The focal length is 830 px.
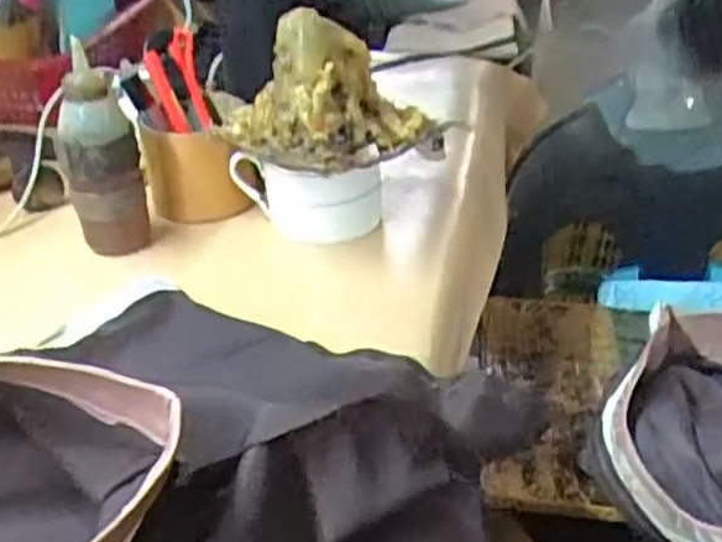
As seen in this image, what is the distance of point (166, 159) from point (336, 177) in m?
0.14

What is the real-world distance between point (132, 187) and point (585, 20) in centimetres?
146.1

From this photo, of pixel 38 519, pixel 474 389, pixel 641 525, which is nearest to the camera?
pixel 38 519

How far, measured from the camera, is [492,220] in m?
0.79

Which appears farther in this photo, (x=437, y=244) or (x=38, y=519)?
(x=437, y=244)

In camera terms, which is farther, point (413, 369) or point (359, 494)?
point (413, 369)

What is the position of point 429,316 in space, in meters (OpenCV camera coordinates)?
(0.060, 0.040, 0.730)

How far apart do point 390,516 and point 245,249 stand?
1.021 ft

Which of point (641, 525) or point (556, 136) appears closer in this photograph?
point (641, 525)

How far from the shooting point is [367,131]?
55.5 cm

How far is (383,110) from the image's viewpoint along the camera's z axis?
0.57m

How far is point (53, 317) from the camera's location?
605mm

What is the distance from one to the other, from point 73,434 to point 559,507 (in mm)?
364

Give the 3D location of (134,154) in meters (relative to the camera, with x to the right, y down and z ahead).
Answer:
(-0.153, -0.079, 0.562)

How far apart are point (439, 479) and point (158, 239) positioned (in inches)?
13.97

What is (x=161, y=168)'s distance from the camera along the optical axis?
61.2 centimetres

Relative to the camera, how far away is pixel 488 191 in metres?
0.79

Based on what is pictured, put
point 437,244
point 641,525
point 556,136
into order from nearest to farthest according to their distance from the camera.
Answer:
point 641,525 → point 437,244 → point 556,136

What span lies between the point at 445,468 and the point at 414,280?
13.75 inches

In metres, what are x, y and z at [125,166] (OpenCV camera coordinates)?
(-0.160, -0.071, 0.564)

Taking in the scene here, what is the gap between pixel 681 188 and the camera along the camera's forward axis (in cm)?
86.4

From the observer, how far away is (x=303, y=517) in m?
0.33

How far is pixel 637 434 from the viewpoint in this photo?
0.58 meters
